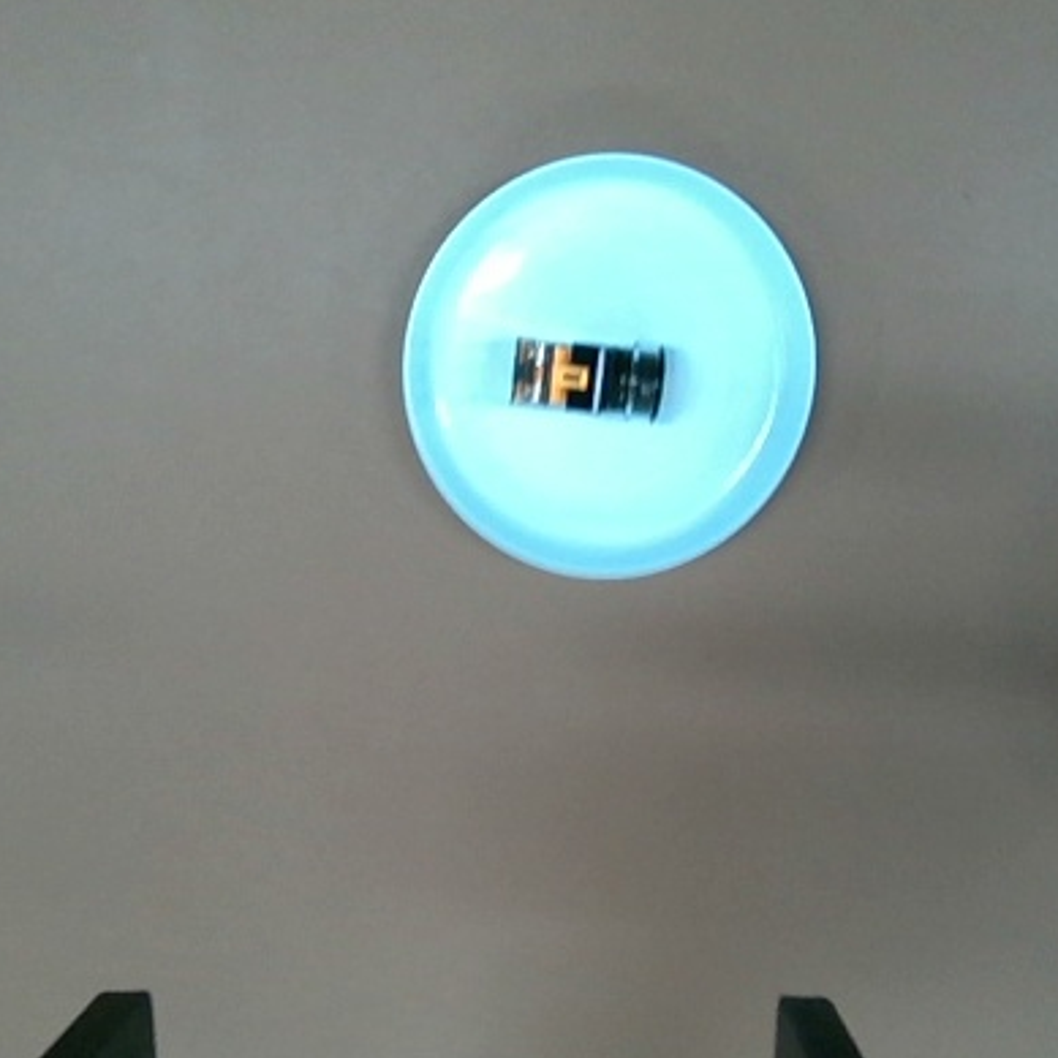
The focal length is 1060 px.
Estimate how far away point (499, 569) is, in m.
0.525
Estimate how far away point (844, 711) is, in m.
0.536
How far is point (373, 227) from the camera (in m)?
0.479
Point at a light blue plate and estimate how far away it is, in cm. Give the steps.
Pixel: (626, 251)
Edges: (609, 156), (609, 577)
Span in pixels = 577 - 156 = 421 px
Real span ≈ 18.6 cm
Distance = focal length * real span / span in pixels = 1060 * 18.6 / 421 = 46.8 cm
